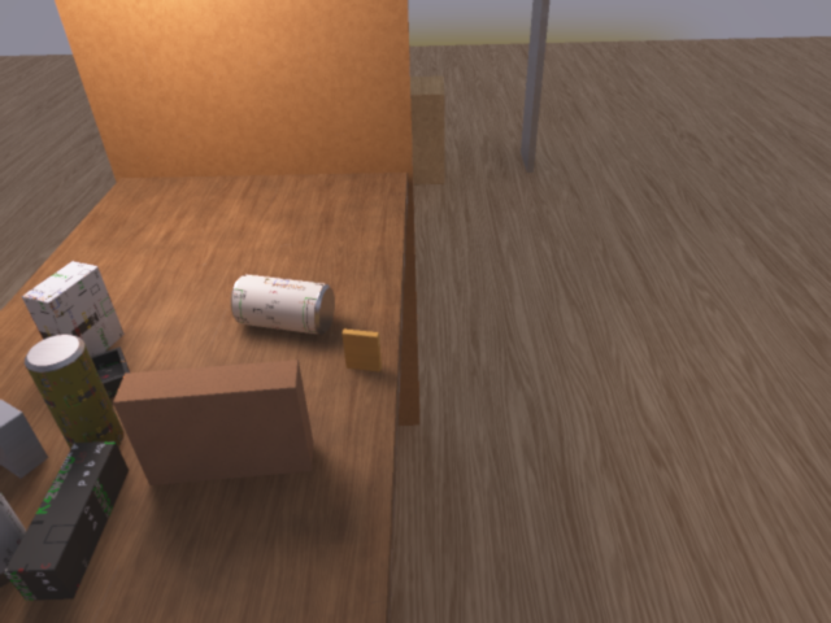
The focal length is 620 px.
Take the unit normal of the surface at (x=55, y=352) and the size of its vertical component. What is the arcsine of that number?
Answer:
90 degrees
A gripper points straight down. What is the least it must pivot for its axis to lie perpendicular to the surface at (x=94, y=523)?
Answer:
90 degrees
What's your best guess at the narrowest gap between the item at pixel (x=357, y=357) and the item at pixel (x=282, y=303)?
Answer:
55mm
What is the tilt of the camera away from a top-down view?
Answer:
53 degrees
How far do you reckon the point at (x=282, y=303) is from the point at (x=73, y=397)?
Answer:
261mm
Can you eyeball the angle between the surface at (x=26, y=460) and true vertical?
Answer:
0 degrees
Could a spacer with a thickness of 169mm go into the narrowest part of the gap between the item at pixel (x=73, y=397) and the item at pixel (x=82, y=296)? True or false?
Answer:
false
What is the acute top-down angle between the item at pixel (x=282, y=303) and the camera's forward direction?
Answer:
76 degrees
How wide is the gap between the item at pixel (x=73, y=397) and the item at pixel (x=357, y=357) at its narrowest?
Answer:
256mm
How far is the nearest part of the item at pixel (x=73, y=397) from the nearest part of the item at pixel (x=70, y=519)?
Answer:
12mm
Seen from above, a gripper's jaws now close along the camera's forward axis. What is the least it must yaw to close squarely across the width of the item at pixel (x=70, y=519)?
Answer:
89 degrees
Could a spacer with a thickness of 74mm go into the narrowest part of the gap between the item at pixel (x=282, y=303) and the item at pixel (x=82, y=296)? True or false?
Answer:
true
